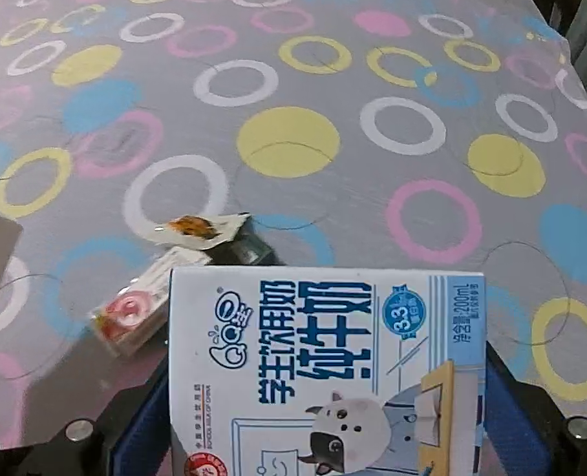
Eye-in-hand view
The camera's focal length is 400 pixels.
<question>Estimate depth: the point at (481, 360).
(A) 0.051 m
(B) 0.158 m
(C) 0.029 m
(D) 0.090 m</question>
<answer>(D)</answer>
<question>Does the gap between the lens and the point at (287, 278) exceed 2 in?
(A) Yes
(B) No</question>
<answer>(A)</answer>
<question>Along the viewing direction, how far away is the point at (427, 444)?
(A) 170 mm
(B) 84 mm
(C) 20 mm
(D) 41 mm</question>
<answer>(B)</answer>
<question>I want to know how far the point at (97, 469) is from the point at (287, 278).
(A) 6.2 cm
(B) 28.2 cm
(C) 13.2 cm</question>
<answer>(A)</answer>
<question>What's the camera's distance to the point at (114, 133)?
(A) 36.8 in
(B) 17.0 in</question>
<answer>(B)</answer>
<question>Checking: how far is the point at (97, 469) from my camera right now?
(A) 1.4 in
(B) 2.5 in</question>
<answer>(B)</answer>
